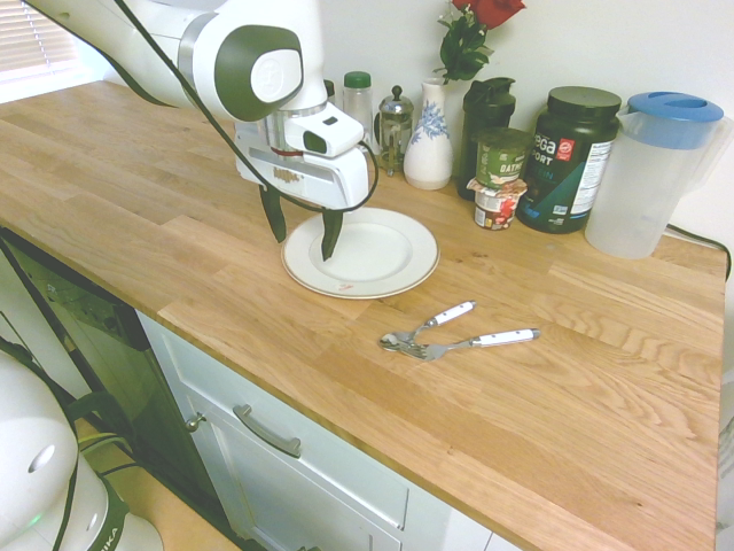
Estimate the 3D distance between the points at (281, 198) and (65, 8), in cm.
32.8
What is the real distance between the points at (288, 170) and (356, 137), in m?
0.106
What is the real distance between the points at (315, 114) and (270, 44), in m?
0.120
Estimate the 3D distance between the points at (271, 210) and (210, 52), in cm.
27.9
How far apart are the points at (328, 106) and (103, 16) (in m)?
0.239
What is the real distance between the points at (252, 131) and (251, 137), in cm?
0.8
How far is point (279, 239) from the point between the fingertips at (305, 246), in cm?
4.3
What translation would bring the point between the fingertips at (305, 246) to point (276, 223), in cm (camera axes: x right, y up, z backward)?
-4.1, 3.3, 1.1
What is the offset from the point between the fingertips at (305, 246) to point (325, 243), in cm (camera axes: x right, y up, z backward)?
3.3, 0.0, 4.4
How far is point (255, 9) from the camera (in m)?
0.415
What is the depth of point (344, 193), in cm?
55.0
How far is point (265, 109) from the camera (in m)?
0.437
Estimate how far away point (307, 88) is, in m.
0.503
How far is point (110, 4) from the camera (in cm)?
39.7
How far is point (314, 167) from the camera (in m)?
0.558
